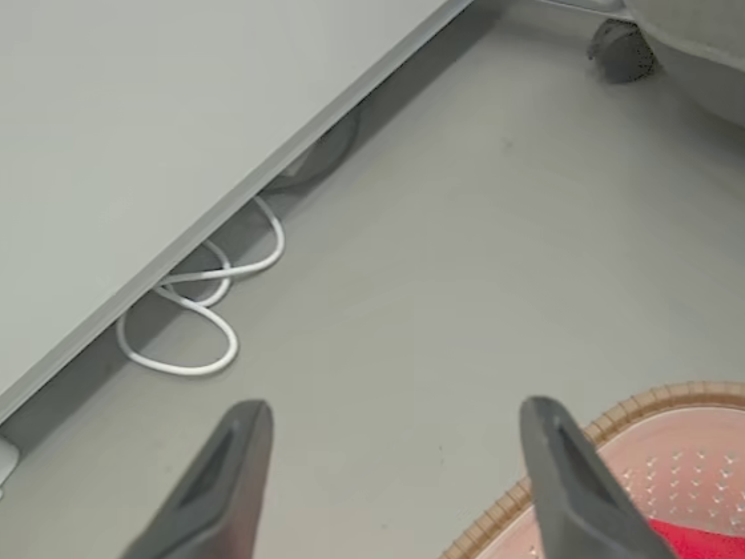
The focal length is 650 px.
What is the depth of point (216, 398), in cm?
58.0
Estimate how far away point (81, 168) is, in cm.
49.2
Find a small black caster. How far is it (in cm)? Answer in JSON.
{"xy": [623, 56], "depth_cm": 62.3}
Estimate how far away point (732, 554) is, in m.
0.341
